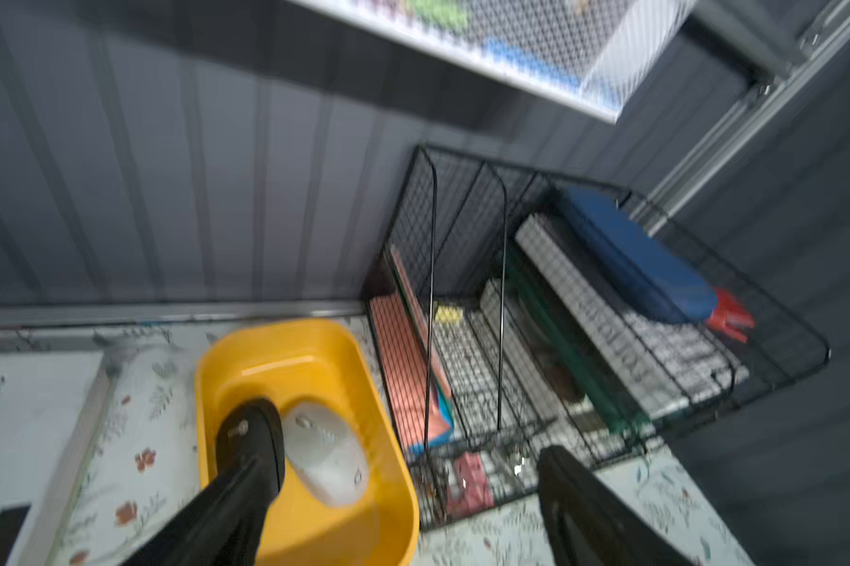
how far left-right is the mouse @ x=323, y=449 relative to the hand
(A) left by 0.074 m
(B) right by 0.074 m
(A)
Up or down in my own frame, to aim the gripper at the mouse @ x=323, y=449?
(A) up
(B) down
(B)
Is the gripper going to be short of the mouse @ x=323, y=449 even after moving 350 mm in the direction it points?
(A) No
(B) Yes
(A)
